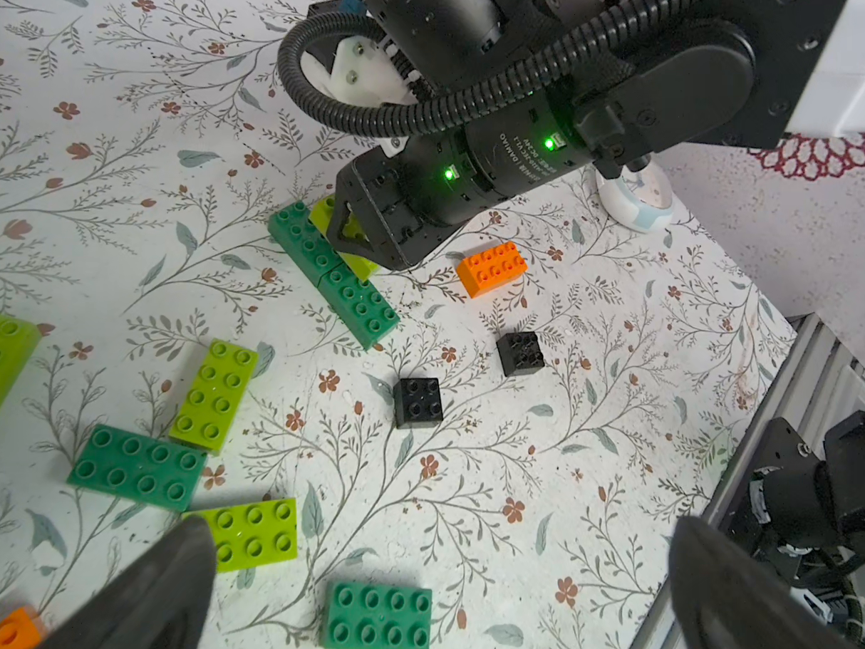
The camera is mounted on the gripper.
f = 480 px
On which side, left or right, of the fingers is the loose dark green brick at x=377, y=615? left
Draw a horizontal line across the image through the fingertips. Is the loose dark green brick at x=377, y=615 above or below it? below
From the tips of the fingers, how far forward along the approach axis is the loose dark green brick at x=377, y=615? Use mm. 109mm
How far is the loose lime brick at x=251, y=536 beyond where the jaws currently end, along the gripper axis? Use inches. 4.9in
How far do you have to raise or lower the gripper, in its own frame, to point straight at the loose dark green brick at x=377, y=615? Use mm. down by 220mm
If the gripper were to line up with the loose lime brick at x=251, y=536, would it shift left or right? left
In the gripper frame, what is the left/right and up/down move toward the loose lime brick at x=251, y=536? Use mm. left by 117mm, down by 174mm
